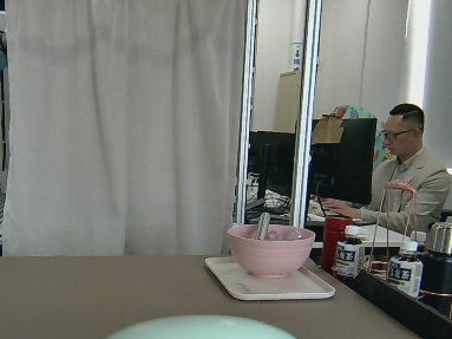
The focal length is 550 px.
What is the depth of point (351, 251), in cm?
123.7
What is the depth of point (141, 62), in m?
1.891
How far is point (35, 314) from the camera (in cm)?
98.1
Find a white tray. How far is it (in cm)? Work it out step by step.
Location: (302, 285)
Edge pixels: (215, 276), (334, 291)
Apparent size = sqrt((334 - 215)**2 + (291 - 276)**2) = 120 px
Actual size ~ 25.1 cm
Depth = focal length * actual size / apparent size = 550 * 25.1 / 120 = 115.0 cm
